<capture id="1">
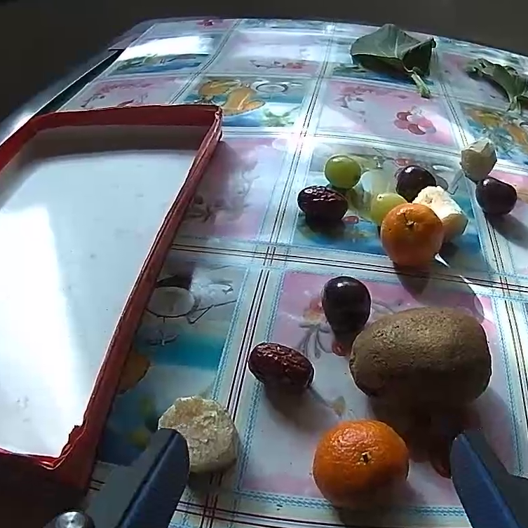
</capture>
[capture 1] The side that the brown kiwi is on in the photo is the right.
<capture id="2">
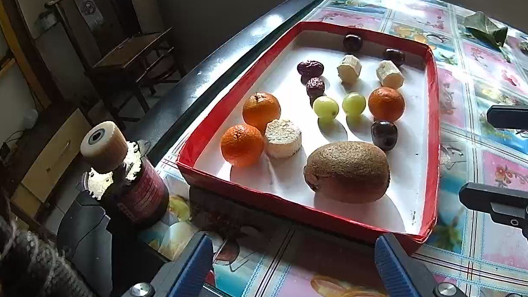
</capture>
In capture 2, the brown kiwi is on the right.
